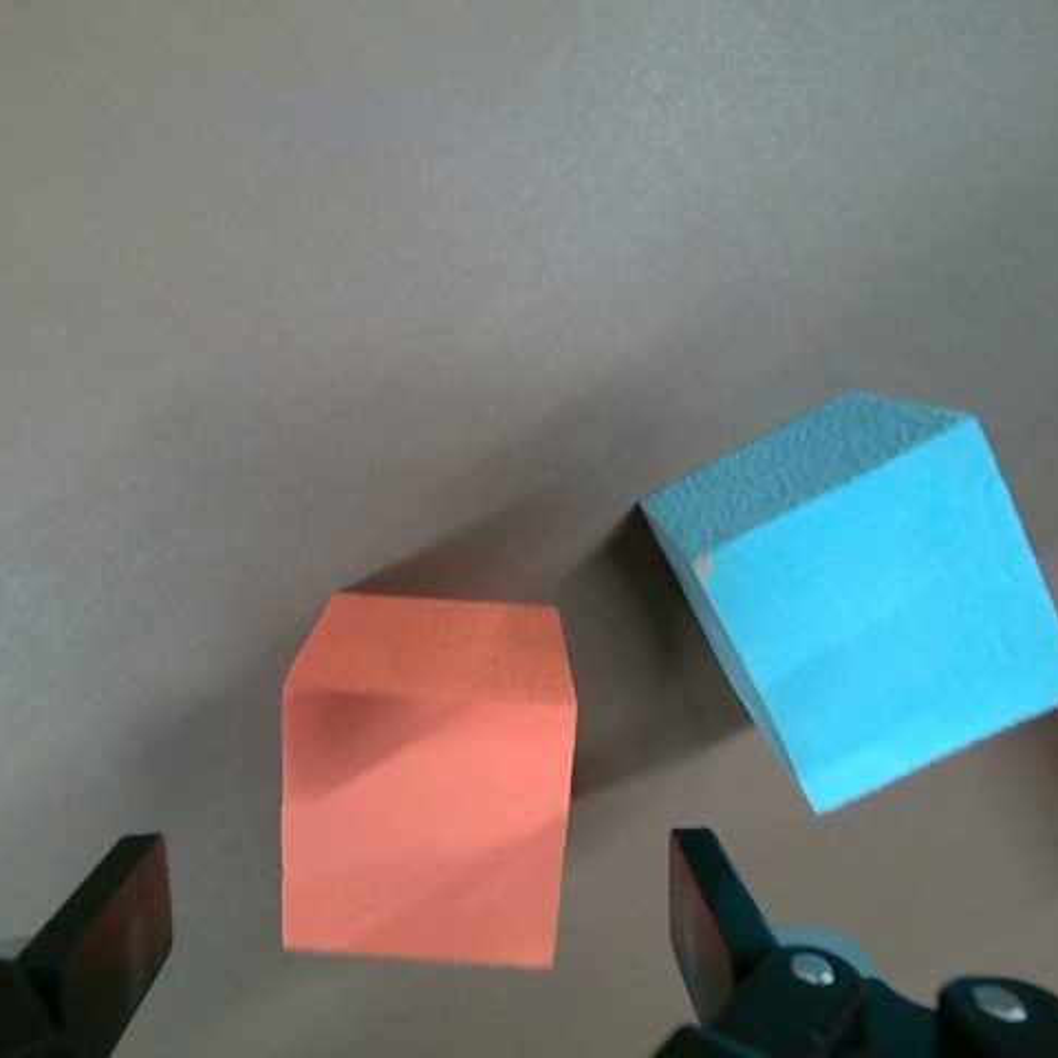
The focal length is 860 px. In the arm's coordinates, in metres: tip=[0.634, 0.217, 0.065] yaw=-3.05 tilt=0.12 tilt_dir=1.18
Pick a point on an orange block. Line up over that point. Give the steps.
Orange block: pixel (430, 803)
Going straight down, the gripper lands at: (425, 816)
Offset right in the picture ≈ 0.001 m
Offset up in the picture ≈ 0.003 m
Picture right, in the arm's axes = (cos(yaw), sin(yaw)) = (cos(-3.05), sin(-3.05)) = (-0.996, -0.091)
Picture up, in the arm's axes = (-sin(yaw), cos(yaw)) = (0.091, -0.996)
Move = offset right * picture right + offset up * picture up = 0.001 * (-0.996, -0.091) + 0.003 * (0.091, -0.996) = (-0.001, -0.003) m
New position = tip + move = (0.634, 0.217) + (-0.001, -0.003) = (0.633, 0.214) m
Distance to move = sqrt((-0.001)^2 + (-0.003)^2) = 0.003 m
Lined up before the move (within 0.02 m)? 0.003 < 0.02, so yes
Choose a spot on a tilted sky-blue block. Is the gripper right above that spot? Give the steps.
Tilted sky-blue block: pixel (869, 596)
Going straight down, the gripper lands at: (425, 816)
Offset right in the picture ≈ 0.087 m
Offset up in the picture ≈ 0.046 m
Picture right, in the arm's axes = (cos(yaw), sin(yaw)) = (cos(-3.05), sin(-3.05)) = (-0.996, -0.091)
Picture up, in the arm's axes = (-sin(yaw), cos(yaw)) = (0.091, -0.996)
Move = offset right * picture right + offset up * picture up = 0.087 * (-0.996, -0.091) + 0.046 * (0.091, -0.996) = (-0.082, -0.054) m
New position = tip + move = (0.634, 0.217) + (-0.082, -0.054) = (0.552, 0.163) m
Distance to move = sqrt((-0.082)^2 + (-0.054)^2) = 0.098 m
Lined up (within 0.02 m)? 0.098 >= 0.02, so no
